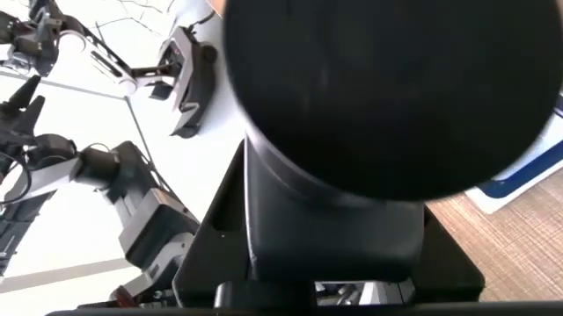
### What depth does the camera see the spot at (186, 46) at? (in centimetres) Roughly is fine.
Its depth is about 159 cm.

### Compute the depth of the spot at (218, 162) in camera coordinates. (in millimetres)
Close to 1682 mm.

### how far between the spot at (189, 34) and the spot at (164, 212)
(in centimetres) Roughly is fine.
The distance is about 142 cm.

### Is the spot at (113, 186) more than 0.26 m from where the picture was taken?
Yes

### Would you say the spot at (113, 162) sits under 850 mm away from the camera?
Yes

